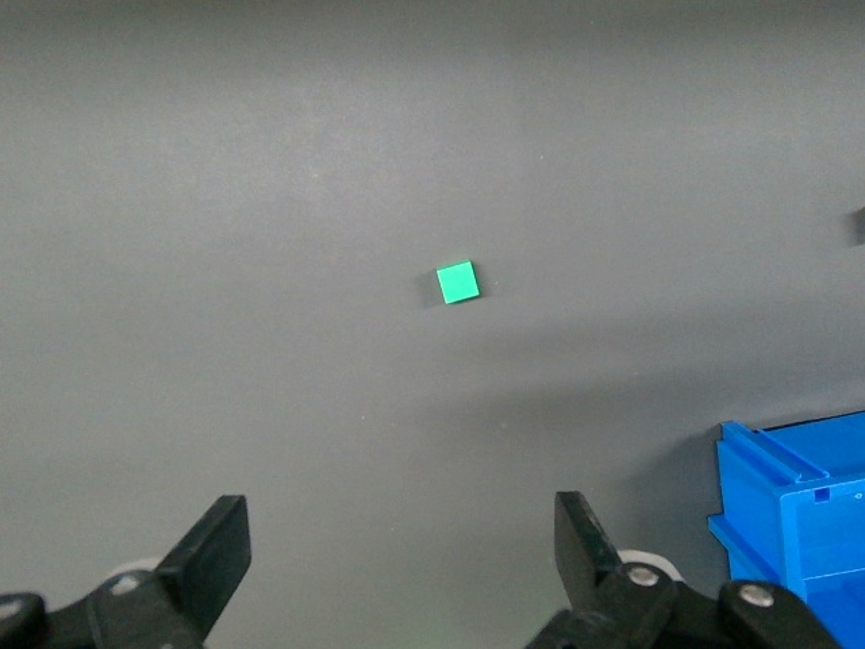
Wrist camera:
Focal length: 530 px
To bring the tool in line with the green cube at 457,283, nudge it right.
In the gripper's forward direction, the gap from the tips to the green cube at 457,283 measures 0.40 m.
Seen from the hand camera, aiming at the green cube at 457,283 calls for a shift up.
